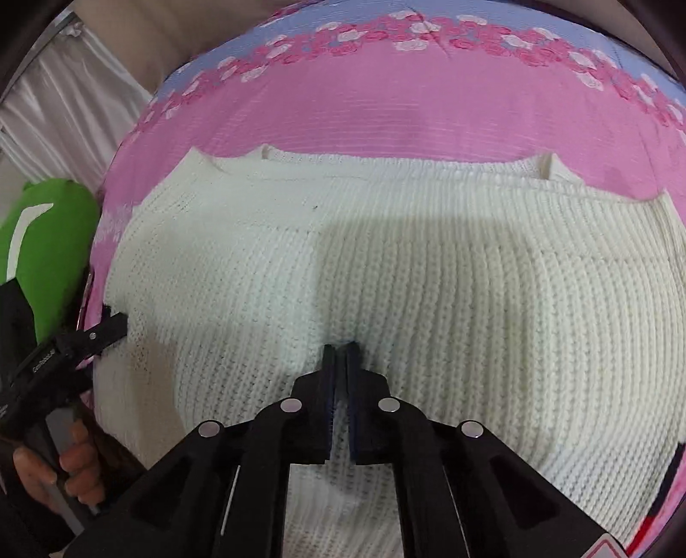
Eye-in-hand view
Which one is less deep in the scene, point (320, 427) or point (242, 406)? point (320, 427)
Which one is less deep in the scene, point (541, 306) or point (398, 83)? point (541, 306)
Which one is less deep in the scene, point (410, 74) or point (505, 366)? point (505, 366)
At what distance from the camera does point (394, 162) appear (inches)? A rough figure will do. 6
How far is point (320, 427) away from point (410, 74) (inches)? A rough figure will do. 9
For the log: distance between point (541, 306) and point (394, 162) (inches)? A rough figure will do. 4
